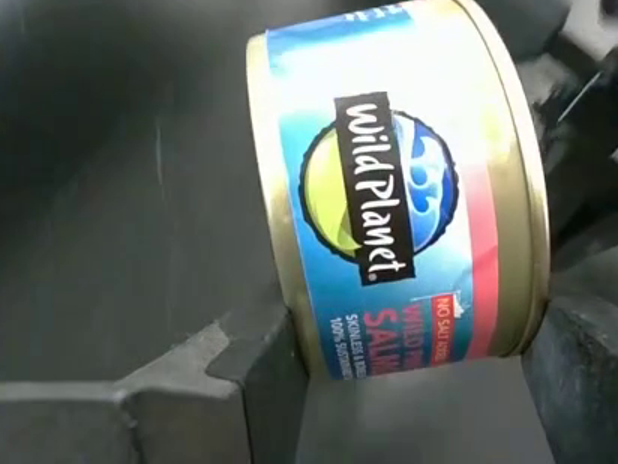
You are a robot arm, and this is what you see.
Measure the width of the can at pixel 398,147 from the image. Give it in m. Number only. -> 0.047
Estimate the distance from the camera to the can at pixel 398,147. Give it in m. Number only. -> 0.081
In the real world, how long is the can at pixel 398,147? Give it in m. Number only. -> 0.071
